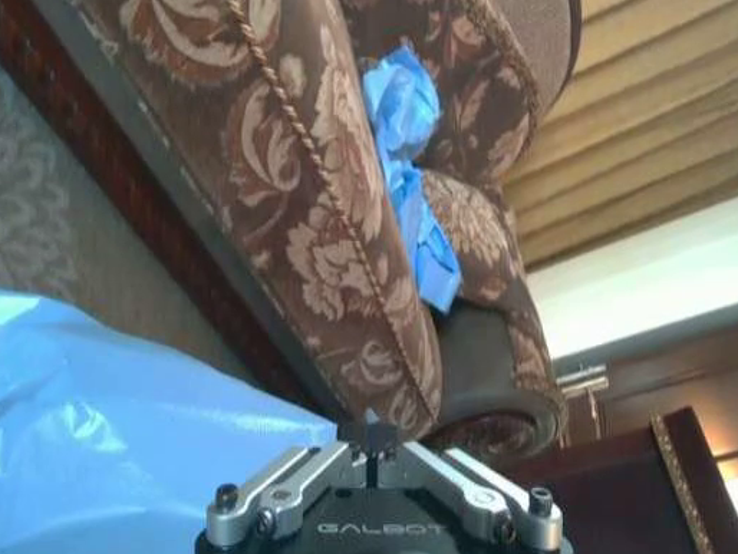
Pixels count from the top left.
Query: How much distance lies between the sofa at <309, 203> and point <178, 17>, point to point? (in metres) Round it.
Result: Around 0.26 m, point to point.
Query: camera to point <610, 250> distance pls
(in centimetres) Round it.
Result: 253 cm from the camera.
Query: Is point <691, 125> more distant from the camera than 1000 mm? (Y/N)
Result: Y
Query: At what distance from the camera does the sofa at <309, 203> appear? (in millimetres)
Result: The sofa at <309, 203> sits about 703 mm away.
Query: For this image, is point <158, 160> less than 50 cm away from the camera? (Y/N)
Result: N
